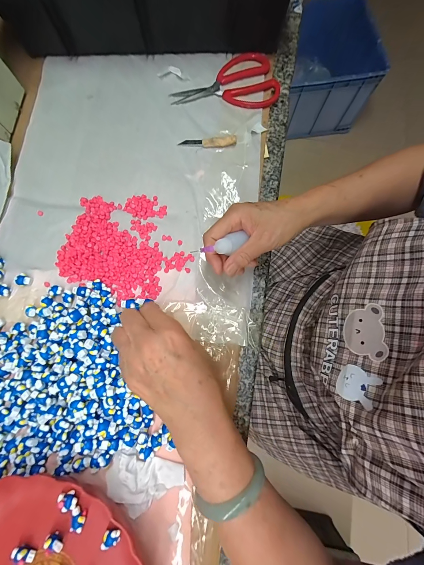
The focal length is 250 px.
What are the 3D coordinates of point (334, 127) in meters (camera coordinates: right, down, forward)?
(0.621, -0.789, 1.260)

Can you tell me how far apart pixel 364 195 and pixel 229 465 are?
328 millimetres

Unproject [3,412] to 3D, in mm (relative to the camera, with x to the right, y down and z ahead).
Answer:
(-238, 148, 282)

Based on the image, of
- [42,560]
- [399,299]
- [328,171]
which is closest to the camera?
[399,299]

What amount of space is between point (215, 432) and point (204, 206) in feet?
0.895

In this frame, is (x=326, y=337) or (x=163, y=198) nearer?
(x=326, y=337)

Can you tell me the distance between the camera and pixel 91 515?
270mm

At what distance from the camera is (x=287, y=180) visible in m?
1.610

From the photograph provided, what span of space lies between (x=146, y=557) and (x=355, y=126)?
5.658 feet

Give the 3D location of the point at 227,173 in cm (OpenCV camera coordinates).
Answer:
(2.2, -15.8, 35.9)

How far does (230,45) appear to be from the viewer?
39.4cm

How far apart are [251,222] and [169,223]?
129mm

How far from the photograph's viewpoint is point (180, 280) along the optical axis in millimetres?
326

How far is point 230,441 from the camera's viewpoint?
8.37 inches

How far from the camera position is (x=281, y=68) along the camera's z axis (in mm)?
415

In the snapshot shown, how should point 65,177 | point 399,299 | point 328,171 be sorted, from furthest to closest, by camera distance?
point 328,171
point 65,177
point 399,299

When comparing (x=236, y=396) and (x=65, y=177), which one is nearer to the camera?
(x=236, y=396)

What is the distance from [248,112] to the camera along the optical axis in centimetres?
38.4

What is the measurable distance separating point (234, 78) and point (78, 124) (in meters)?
0.255

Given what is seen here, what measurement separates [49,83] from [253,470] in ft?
1.966

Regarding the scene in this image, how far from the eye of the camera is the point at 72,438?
0.915 feet

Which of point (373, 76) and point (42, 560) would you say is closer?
point (42, 560)

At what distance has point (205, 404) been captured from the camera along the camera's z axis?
0.713ft
